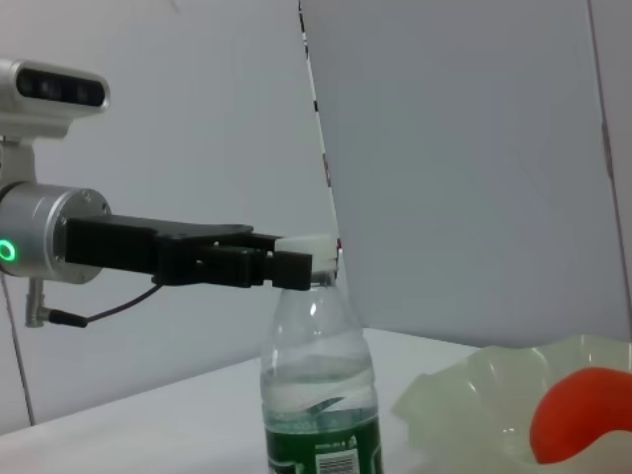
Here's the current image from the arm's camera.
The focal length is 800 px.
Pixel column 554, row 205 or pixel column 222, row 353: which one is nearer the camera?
Pixel column 554, row 205
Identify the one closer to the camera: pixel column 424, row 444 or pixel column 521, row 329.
Pixel column 424, row 444
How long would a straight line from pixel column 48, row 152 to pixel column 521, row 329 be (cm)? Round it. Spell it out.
Fifty-two centimetres
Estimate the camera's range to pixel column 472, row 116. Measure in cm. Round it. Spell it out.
Eighty-one centimetres
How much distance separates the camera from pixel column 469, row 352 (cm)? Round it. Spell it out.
Eighty-four centimetres
